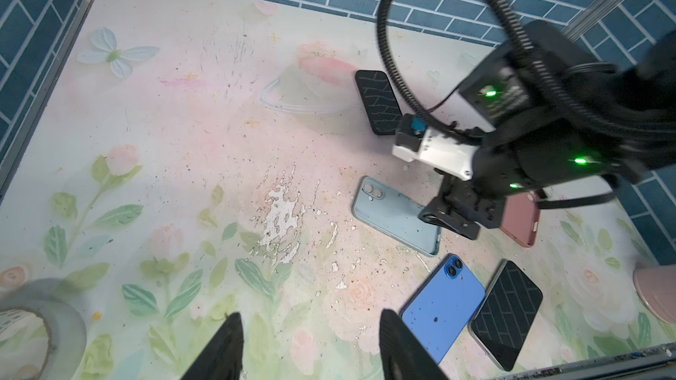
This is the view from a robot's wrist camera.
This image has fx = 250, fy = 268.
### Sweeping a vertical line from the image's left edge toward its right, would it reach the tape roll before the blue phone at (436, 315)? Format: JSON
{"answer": "yes"}

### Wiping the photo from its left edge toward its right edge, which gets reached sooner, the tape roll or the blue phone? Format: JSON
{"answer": "the tape roll"}

